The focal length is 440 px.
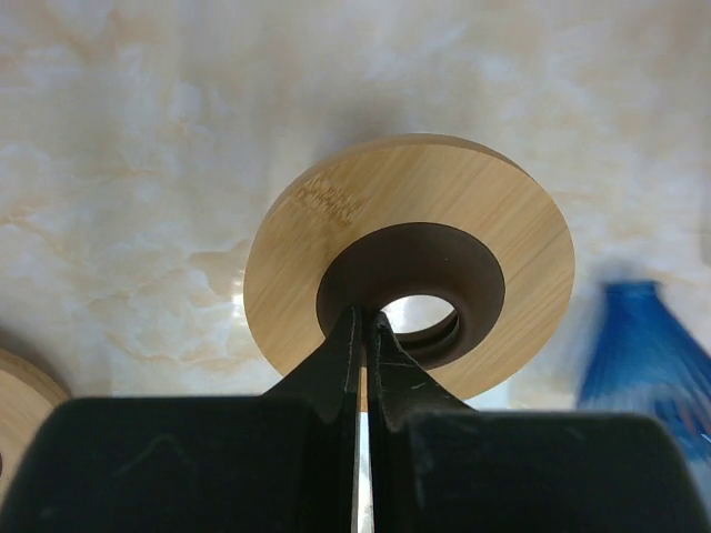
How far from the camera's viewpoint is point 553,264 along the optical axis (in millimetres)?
147

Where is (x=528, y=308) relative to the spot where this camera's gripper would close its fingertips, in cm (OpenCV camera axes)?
(5.9, -0.4, 0.7)

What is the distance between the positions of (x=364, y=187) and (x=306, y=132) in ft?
0.295

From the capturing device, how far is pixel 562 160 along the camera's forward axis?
9.36 inches

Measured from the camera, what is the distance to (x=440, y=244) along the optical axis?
0.135 metres

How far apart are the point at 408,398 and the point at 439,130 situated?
0.169m

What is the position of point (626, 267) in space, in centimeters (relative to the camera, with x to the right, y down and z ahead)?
(17.0, 0.0, 27.6)

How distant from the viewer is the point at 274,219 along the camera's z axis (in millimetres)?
129

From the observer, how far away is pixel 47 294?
0.656ft

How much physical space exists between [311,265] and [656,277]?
0.844 feet

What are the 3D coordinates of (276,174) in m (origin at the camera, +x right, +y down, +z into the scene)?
(-0.040, -0.044, 0.205)

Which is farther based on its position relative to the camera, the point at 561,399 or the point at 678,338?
the point at 561,399

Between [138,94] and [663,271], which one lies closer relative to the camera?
[138,94]

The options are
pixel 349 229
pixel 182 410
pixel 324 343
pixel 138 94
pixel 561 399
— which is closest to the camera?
pixel 182 410

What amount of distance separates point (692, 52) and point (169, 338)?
0.317m

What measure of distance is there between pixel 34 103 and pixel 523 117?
0.728ft

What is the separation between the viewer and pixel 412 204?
12.9 cm

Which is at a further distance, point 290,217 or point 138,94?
point 138,94

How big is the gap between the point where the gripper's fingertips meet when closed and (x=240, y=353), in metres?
0.111

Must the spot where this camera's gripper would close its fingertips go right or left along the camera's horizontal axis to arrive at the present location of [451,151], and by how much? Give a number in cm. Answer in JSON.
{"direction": "right", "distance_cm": 2.4}

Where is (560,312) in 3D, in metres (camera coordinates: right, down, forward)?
(0.073, 0.017, 0.159)

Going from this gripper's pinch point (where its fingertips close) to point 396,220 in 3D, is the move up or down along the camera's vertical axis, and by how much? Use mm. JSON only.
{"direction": "up", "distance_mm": 33}

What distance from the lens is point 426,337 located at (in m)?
0.163

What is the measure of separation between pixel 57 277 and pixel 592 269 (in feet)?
0.965

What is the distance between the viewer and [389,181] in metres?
0.125

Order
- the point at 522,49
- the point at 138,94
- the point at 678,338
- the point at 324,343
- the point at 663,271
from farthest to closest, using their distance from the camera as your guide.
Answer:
the point at 663,271 → the point at 678,338 → the point at 522,49 → the point at 138,94 → the point at 324,343

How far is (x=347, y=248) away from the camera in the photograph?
0.445 feet
